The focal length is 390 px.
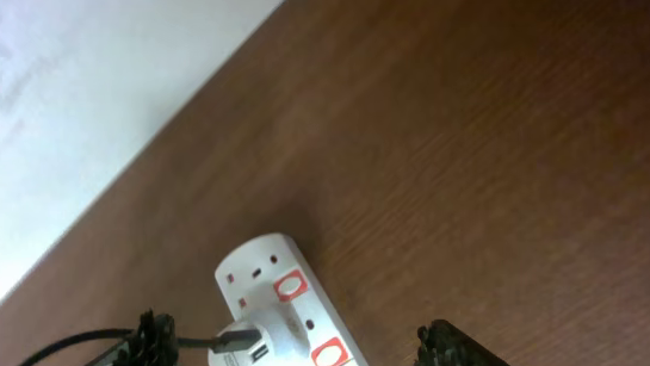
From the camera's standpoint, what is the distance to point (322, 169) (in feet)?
1.045

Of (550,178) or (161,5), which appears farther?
(161,5)

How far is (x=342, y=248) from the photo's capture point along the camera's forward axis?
292 mm

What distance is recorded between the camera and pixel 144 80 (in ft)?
1.205

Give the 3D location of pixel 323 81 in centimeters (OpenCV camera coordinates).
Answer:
(-0.2, -8.9, 34.3)

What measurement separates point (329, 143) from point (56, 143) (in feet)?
0.878

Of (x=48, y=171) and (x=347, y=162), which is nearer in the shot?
(x=347, y=162)

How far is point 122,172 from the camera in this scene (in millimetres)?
428

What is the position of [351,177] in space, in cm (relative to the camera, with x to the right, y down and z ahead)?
(2.0, -0.4, 30.6)

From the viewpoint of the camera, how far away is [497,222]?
25.3cm

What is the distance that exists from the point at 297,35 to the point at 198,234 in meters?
0.211

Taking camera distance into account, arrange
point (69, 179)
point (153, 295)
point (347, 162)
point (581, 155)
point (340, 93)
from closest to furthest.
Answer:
point (581, 155)
point (347, 162)
point (340, 93)
point (153, 295)
point (69, 179)

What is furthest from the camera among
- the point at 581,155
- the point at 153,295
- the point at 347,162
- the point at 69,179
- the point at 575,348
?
the point at 69,179

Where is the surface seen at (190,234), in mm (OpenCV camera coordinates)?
(-129, 49, 361)

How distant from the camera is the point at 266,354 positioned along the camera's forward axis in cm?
23.1

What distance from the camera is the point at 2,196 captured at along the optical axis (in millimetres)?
369

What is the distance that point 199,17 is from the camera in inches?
13.97

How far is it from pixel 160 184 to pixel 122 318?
0.140 meters

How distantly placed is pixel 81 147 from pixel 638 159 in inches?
17.85

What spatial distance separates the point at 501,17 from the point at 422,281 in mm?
200

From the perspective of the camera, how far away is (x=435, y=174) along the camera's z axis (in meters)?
0.278

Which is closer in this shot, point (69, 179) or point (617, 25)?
point (617, 25)

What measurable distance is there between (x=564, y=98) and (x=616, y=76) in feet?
0.096
